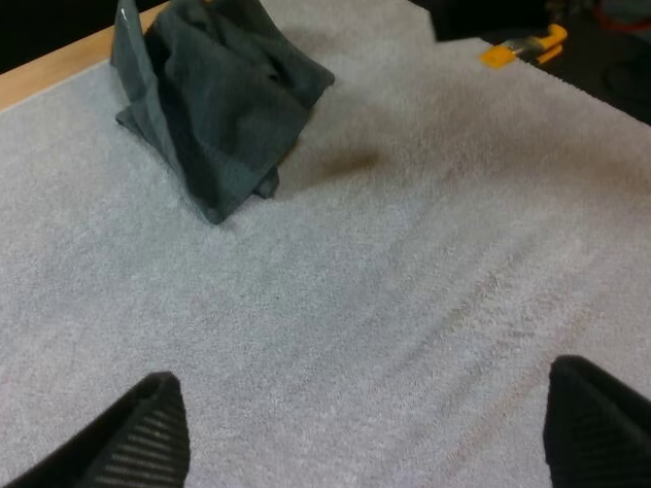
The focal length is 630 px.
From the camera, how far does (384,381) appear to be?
426mm

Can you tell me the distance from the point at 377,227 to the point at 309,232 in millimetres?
55

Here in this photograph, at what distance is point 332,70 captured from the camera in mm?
623

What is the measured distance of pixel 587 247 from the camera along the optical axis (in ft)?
1.66

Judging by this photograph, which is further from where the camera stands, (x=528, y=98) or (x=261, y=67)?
(x=528, y=98)

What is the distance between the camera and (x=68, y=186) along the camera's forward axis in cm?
52.1

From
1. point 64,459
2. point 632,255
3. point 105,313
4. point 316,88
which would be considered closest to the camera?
point 64,459

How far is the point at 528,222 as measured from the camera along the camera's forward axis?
0.52 meters

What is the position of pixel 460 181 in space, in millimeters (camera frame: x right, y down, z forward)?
(117, -54, 543)

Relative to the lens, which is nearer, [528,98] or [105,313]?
[105,313]

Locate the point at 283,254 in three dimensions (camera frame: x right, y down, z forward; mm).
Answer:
(-32, 8, 488)

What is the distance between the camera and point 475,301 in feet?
1.54

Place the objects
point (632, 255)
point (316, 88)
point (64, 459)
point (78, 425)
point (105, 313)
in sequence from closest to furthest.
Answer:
point (64, 459)
point (78, 425)
point (105, 313)
point (632, 255)
point (316, 88)

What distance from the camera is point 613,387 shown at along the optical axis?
3.34 inches

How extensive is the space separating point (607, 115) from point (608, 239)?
0.514 ft

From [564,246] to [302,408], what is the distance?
0.829 ft

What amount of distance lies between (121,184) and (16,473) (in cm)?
23.6

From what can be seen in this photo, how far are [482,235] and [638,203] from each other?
14.8cm

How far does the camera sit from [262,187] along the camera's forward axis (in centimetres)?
51.7

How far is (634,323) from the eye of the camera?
1.526 ft

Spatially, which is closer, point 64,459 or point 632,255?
point 64,459

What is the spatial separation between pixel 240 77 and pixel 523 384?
0.32 metres

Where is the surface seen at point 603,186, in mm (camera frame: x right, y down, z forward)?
(243, -50, 550)
